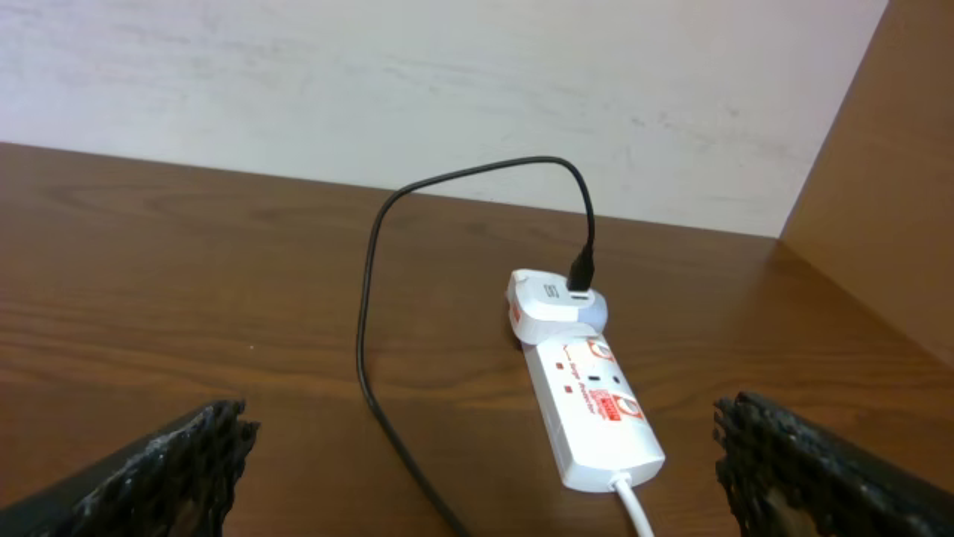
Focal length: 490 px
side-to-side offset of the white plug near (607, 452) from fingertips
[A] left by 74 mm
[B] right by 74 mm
B
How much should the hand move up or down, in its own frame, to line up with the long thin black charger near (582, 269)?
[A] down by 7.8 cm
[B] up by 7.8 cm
A
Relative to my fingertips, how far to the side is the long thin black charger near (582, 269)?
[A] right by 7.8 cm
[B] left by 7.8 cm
A
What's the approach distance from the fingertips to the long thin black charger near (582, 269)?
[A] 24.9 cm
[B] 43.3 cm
A
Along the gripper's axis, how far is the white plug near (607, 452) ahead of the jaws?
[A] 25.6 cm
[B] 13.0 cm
B
